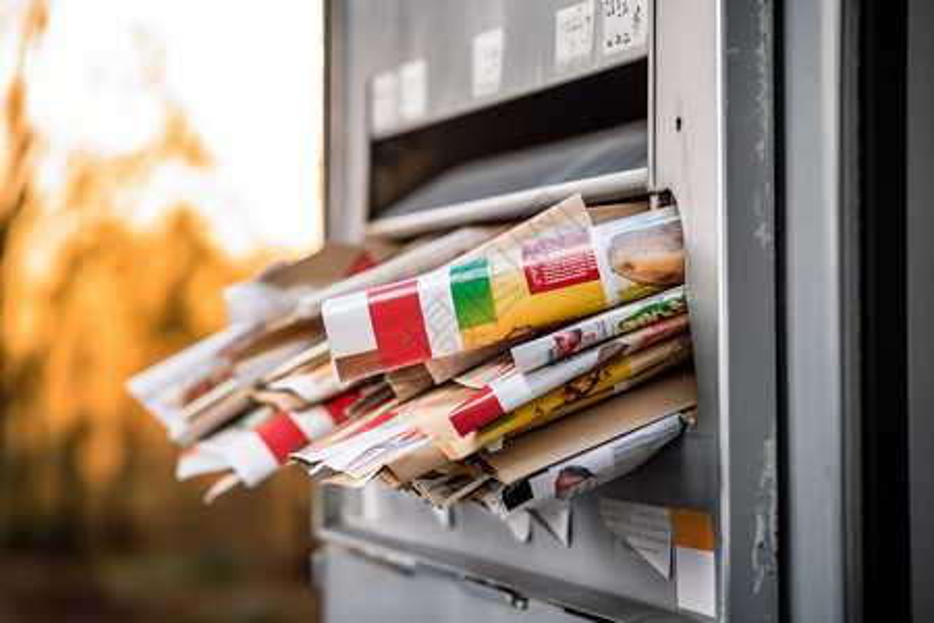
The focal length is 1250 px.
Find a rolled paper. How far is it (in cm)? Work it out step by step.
Location: (505, 295)
Edge pixels: (331, 345), (679, 241)
Size in pixels = √((679 - 331)² + (345 - 241)²) = 363 px
Real size ≈ 21.1 cm
Depth = focal length × real size / size in pixels = 1250 × 21.1 / 363 = 72.7 cm
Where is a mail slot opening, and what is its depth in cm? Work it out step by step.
Location: (515, 144)
Edge pixels: (370, 185), (646, 109)
Size in pixels = √((646 - 370)² + (185 - 109)²) = 286 px
Real size ≈ 21.8 cm
Depth = focal length × real size / size in pixels = 1250 × 21.8 / 286 = 95.3 cm
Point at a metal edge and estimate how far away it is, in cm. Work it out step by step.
Location: (507, 204)
Edge pixels: (366, 233), (646, 177)
Size in pixels = √((646 - 366)² + (233 - 177)²) = 286 px
Real size ≈ 20.2 cm
Depth = focal length × real size / size in pixels = 1250 × 20.2 / 286 = 88.3 cm
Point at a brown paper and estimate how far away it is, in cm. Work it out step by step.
Location: (592, 426)
Edge pixels: (492, 468), (696, 383)
Size in pixels = √((696 - 492)² + (468 - 383)²) = 221 px
Real size ≈ 13.1 cm
Depth = focal length × real size / size in pixels = 1250 × 13.1 / 221 = 74.1 cm
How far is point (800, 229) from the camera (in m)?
0.761
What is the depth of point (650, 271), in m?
0.752
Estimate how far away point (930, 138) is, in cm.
75.3
